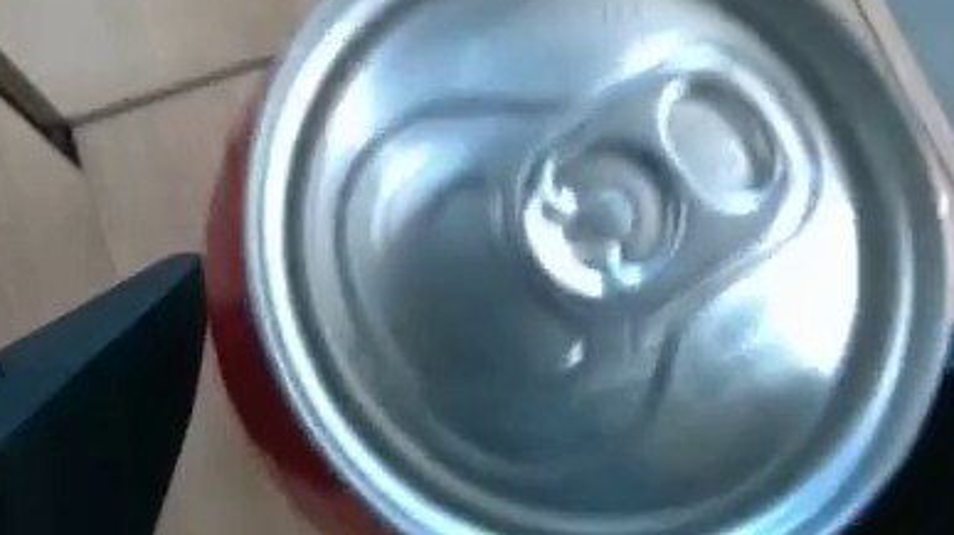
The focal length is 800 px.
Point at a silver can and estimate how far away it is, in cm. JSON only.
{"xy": [597, 260], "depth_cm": 6.7}
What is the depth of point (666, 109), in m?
0.069
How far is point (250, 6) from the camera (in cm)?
23.7
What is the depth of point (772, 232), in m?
0.069
